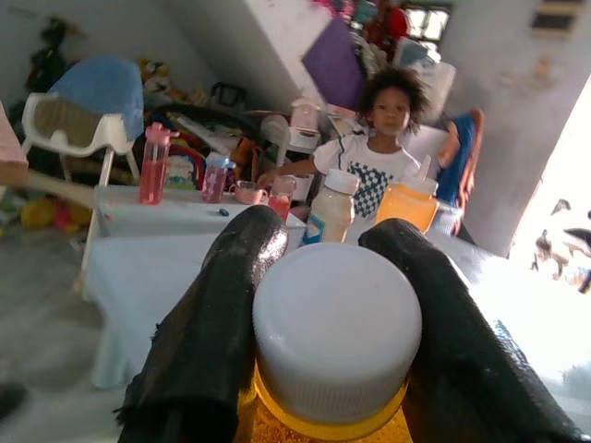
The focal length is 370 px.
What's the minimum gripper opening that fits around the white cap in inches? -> I'd put it at 1.1 inches.
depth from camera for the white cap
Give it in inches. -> The depth is 2.4 inches.
